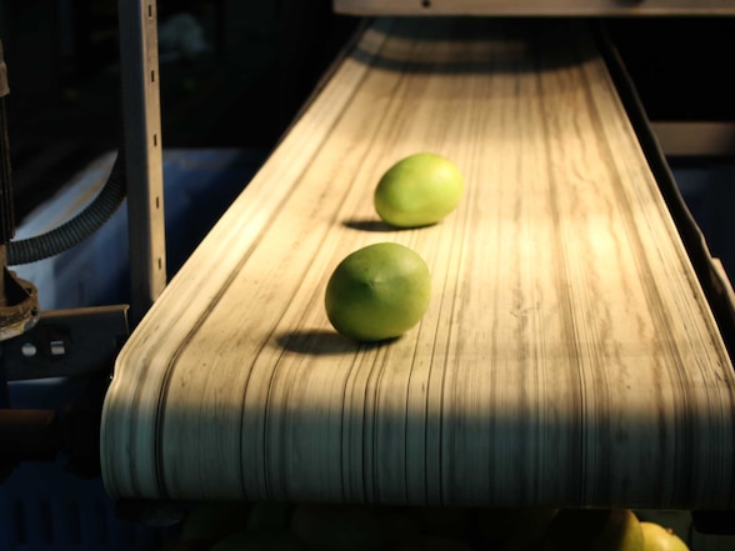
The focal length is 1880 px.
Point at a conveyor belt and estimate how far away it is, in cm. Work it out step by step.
Position in the image: (496, 334)
Edges: (111, 384), (681, 249)
Span in the image = √((681 - 111)² + (384 - 249)²) = 586 px
Actual span ≈ 47.5 cm
Depth = focal length × actual span / span in the image = 1880 × 47.5 / 586 = 152.4 cm
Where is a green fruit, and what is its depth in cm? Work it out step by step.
Position in the image: (378, 292)
Edges: (329, 321), (425, 264)
Span in the image = √((425 - 329)² + (321 - 264)²) = 112 px
Actual span ≈ 8.9 cm
Depth = focal length × actual span / span in the image = 1880 × 8.9 / 112 = 149.4 cm
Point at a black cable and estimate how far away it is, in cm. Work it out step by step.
Position in the image: (79, 220)
Edges: (25, 264), (125, 160)
Span in the image = √((125 - 25)² + (264 - 160)²) = 144 px
Actual span ≈ 12.8 cm
Depth = focal length × actual span / span in the image = 1880 × 12.8 / 144 = 167.1 cm
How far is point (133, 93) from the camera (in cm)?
157.1
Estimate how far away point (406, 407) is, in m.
1.40
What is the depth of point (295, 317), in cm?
157.4
